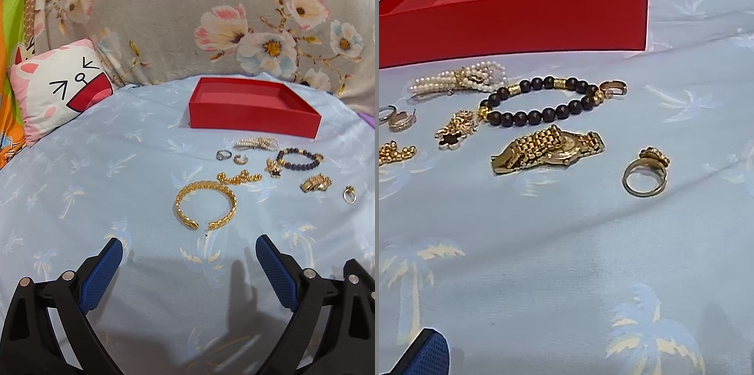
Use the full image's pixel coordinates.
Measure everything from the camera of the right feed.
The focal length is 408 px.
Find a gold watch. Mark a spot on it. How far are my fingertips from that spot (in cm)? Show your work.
Where the fingertips would meet: pixel (615, 332), depth ≈ 12.9 cm
Gold watch: pixel (547, 150), depth ≈ 19.9 cm
Forward = object depth − fingertip depth = 19.9 − 12.9 = 7.0 cm
Right of the fingertips ≈ -3.3 cm
Down from the fingertips ≈ -7.1 cm
Distance = √(forward² + right² + down²) = √(7.0² + (-3.3)² + (-7.1)²) = 10.5 cm
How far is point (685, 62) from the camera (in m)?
0.281
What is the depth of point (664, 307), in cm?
14.5
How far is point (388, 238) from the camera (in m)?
0.166
